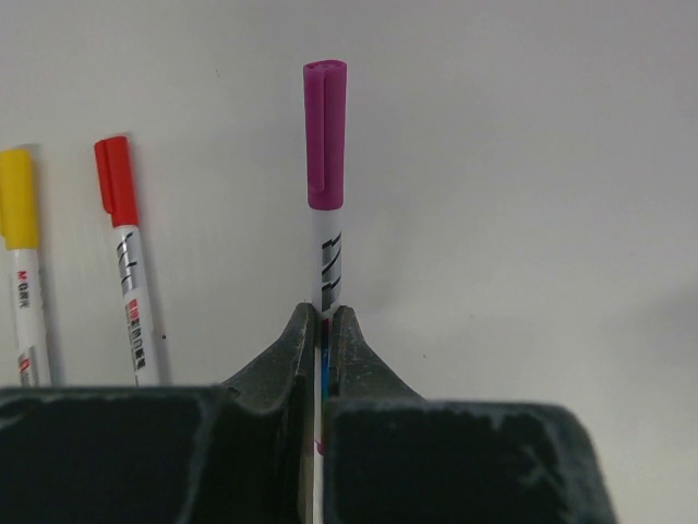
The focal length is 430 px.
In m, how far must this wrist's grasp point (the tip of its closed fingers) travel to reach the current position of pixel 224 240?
0.092

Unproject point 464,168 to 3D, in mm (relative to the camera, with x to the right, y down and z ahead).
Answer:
(71, -58, 259)

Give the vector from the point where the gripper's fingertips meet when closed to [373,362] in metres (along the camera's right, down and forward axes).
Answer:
(0.004, 0.003, -0.056)

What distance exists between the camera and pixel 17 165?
0.591ft

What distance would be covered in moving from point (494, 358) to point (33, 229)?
24.4cm

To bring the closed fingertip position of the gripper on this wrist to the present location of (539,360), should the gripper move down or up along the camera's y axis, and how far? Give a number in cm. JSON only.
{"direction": "down", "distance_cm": 4.1}

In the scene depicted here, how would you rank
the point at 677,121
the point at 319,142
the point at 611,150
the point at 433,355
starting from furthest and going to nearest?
the point at 677,121
the point at 611,150
the point at 433,355
the point at 319,142

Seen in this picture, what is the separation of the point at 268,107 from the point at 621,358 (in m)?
0.275

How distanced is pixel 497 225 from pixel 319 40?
150 mm

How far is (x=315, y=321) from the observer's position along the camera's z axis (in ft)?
0.415

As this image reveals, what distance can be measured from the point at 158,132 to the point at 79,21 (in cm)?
6.2

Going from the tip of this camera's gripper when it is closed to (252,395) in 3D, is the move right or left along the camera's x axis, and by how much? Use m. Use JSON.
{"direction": "left", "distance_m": 0.018}

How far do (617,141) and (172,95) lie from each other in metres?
0.296

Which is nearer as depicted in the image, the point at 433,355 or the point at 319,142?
the point at 319,142

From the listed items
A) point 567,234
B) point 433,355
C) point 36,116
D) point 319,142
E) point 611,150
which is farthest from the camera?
point 611,150

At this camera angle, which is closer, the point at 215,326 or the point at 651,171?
the point at 215,326

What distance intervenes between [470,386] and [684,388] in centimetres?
17.8

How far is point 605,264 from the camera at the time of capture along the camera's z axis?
288 mm

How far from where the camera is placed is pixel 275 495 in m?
0.061

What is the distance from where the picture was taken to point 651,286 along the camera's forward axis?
30.0cm

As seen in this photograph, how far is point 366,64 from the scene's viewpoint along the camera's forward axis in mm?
245

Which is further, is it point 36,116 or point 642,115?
point 642,115

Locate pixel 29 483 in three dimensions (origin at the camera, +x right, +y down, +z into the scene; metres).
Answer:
(-0.023, 0.016, 0.030)

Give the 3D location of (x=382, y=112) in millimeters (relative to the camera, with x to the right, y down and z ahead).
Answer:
(20, -87, 245)

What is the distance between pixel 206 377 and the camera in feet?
0.660

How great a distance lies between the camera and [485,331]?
0.253m

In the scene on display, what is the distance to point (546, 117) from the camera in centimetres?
28.5
